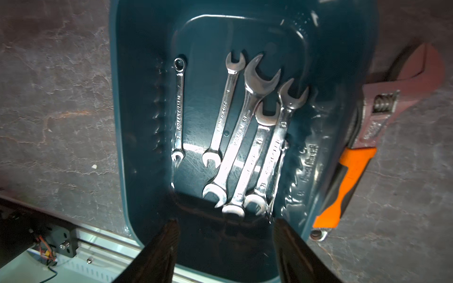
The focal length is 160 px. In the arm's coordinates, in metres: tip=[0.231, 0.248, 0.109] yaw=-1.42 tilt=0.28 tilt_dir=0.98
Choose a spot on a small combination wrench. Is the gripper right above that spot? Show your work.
Small combination wrench: pixel (211, 154)
Spot straight below the gripper: (242, 161)
Gap right in the picture ≈ -0.037 m
Gap up in the picture ≈ 0.006 m
Picture right, in the arm's axes = (cos(yaw), sin(yaw)) = (cos(-1.42), sin(-1.42)) = (0.150, -0.989)
Picture up, in the arm's axes = (-sin(yaw), cos(yaw)) = (0.989, 0.150)
Move = gap right × picture right + gap up × picture up = -0.037 × (0.150, -0.989) + 0.006 × (0.989, 0.150) = (0.000, 0.037) m
Goal = tip + move = (0.231, 0.248) + (0.000, 0.037) = (0.231, 0.285) m
Length of the move = √(0.000² + 0.037²) = 0.037 m
Lined up (within 0.02 m)? 0.037 ≥ 0.02, so no
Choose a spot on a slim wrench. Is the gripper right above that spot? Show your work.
Slim wrench: pixel (178, 152)
Spot straight below the gripper: (242, 161)
Gap right in the picture ≈ -0.079 m
Gap up in the picture ≈ 0.006 m
Picture right, in the arm's axes = (cos(yaw), sin(yaw)) = (cos(-1.42), sin(-1.42)) = (0.150, -0.989)
Picture up, in the arm's axes = (-sin(yaw), cos(yaw)) = (0.989, 0.150)
Move = gap right × picture right + gap up × picture up = -0.079 × (0.150, -0.989) + 0.006 × (0.989, 0.150) = (-0.006, 0.079) m
Goal = tip + move = (0.231, 0.248) + (-0.006, 0.079) = (0.225, 0.327) m
Length of the move = √((-0.006)² + 0.079²) = 0.079 m
Lined up (within 0.02 m)? 0.079 ≥ 0.02, so no
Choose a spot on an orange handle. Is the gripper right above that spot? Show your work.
Orange handle: pixel (354, 159)
Spot straight below the gripper: (242, 161)
Gap right in the picture ≈ 0.109 m
Gap up in the picture ≈ 0.015 m
Picture right, in the arm's axes = (cos(yaw), sin(yaw)) = (cos(-1.42), sin(-1.42)) = (0.150, -0.989)
Picture up, in the arm's axes = (-sin(yaw), cos(yaw)) = (0.989, 0.150)
Move = gap right × picture right + gap up × picture up = 0.109 × (0.150, -0.989) + 0.015 × (0.989, 0.150) = (0.031, -0.106) m
Goal = tip + move = (0.231, 0.248) + (0.031, -0.106) = (0.262, 0.142) m
Length of the move = √(0.031² + (-0.106)²) = 0.110 m
Lined up (within 0.02 m)? 0.110 ≥ 0.02, so no
